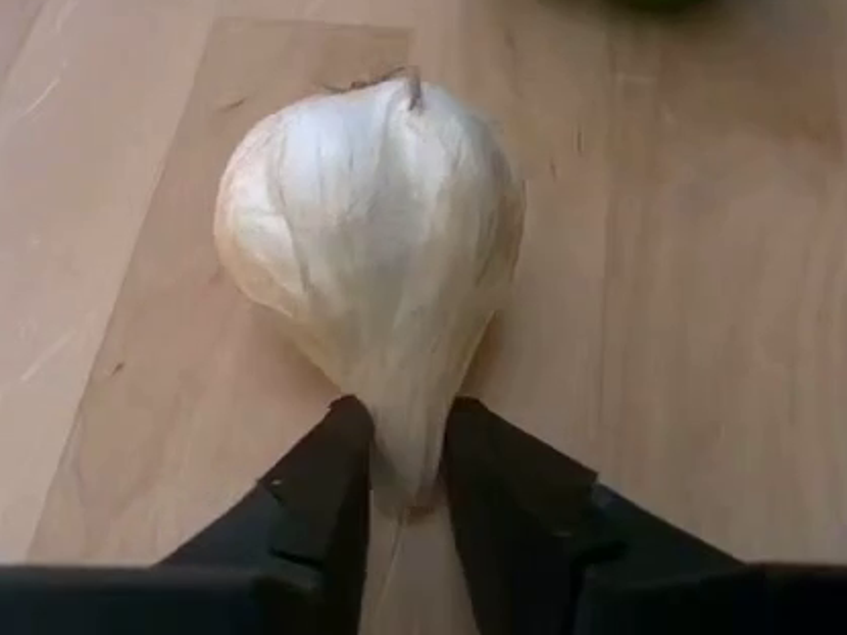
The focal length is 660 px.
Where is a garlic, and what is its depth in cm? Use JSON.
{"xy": [370, 209], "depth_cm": 9.6}
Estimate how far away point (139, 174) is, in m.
0.133
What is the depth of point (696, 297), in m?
0.116
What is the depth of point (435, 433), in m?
0.101
